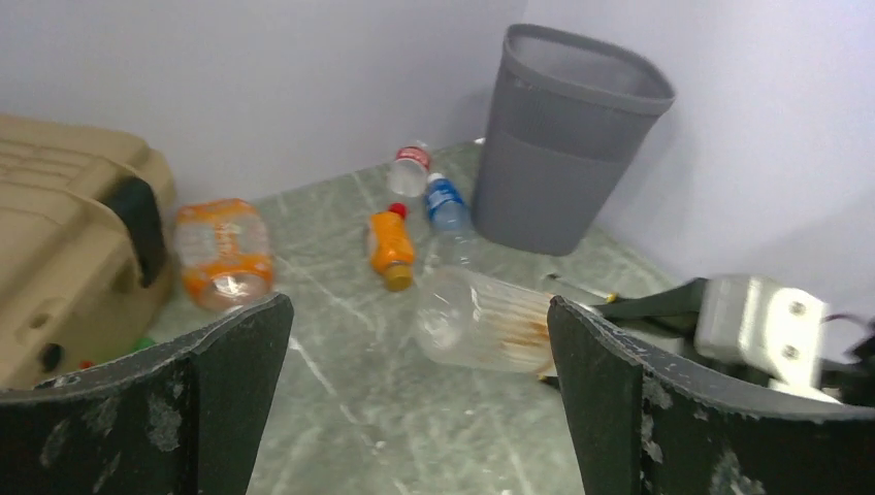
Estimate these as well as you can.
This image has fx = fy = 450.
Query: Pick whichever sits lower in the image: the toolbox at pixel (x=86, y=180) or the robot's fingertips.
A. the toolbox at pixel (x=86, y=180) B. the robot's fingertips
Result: B
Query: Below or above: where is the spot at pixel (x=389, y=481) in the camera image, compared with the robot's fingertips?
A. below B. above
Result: A
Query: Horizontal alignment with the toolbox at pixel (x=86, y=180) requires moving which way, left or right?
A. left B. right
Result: A
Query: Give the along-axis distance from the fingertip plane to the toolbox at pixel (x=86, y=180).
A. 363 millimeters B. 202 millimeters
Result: B
